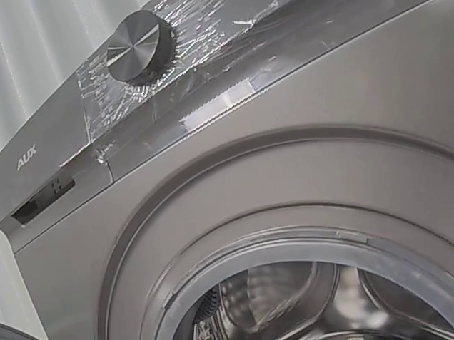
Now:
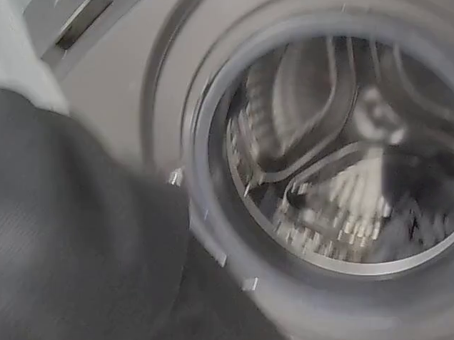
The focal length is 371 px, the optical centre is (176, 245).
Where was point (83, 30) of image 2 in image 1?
[43, 206]
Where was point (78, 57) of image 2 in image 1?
[35, 234]
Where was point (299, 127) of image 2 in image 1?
[276, 305]
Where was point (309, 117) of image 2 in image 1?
[287, 297]
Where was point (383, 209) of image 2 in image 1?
out of view
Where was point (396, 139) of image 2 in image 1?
[378, 322]
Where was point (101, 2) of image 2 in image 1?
[63, 181]
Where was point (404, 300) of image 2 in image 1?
out of view
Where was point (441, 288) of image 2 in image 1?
out of view
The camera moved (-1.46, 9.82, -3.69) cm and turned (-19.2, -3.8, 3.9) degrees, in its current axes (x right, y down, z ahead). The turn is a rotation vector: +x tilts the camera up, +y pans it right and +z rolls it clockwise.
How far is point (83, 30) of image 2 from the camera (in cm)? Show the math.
Match in image 1: (43, 206)
Lens distortion: too large to triangulate
Depth by eye ≈ 40.5 cm
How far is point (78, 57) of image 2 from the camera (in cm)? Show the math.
Match in image 1: (35, 234)
Lens distortion: too large to triangulate
Depth by eye ≈ 43.2 cm
